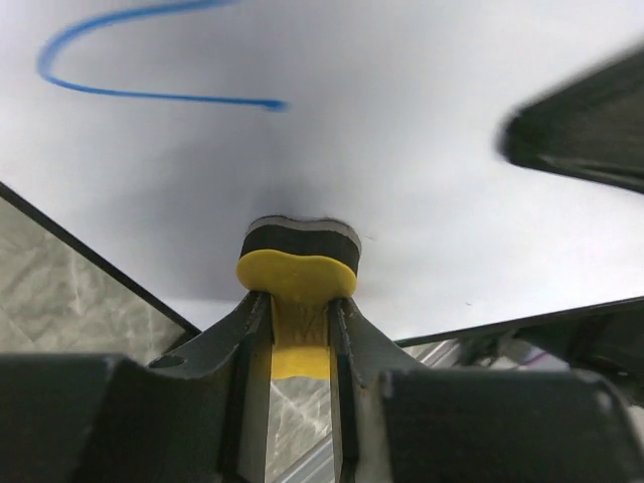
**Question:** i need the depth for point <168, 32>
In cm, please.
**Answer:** 9.1

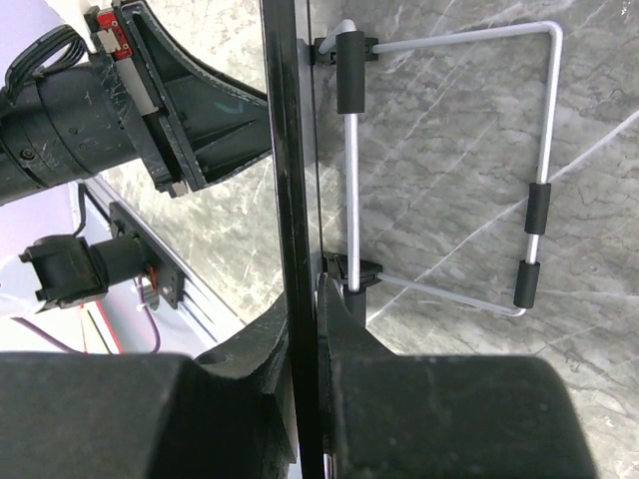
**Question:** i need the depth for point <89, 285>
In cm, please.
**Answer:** 49.0

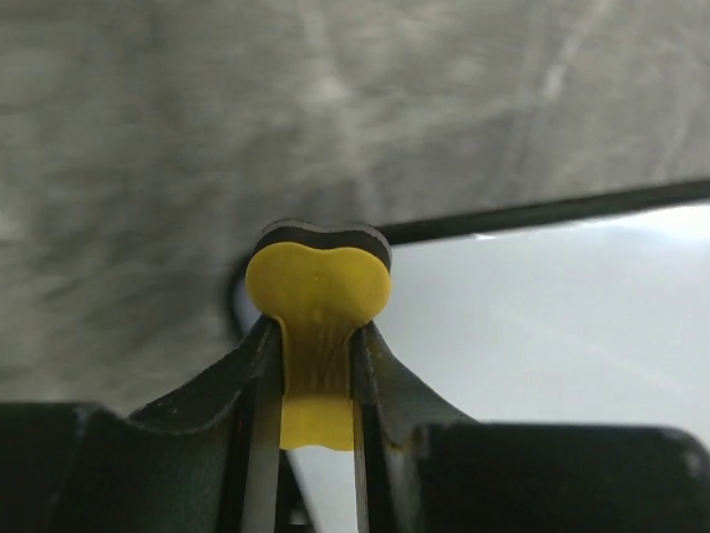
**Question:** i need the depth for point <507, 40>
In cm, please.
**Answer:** 22.9

